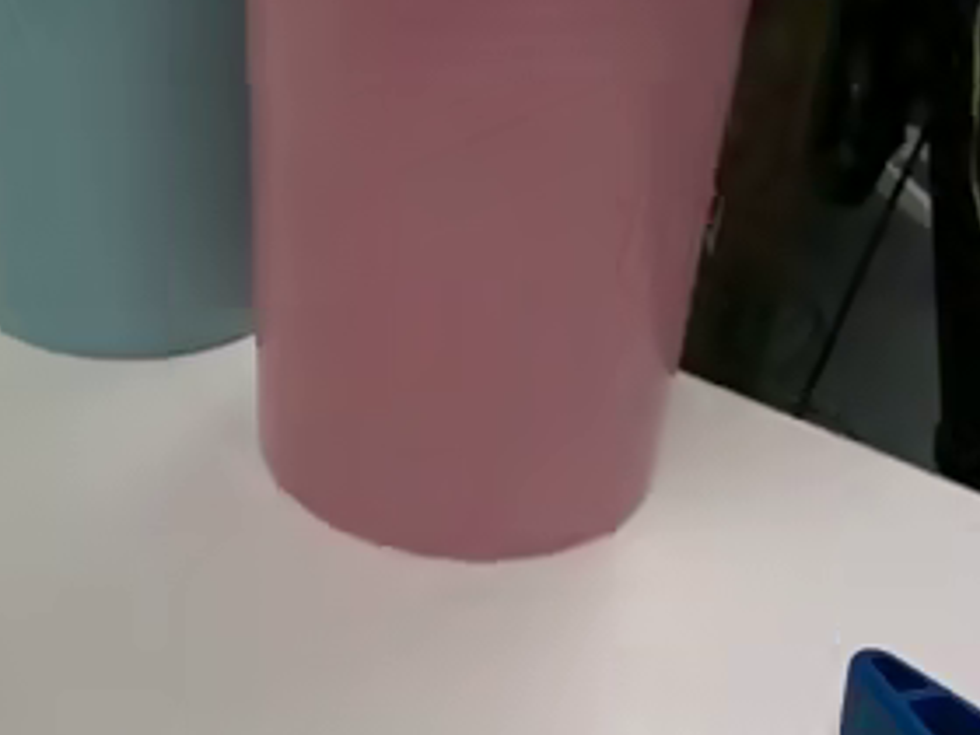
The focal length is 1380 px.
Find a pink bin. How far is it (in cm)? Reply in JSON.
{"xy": [491, 92], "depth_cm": 37.1}
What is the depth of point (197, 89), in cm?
50.5
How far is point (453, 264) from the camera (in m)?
0.401
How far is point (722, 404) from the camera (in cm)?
54.4
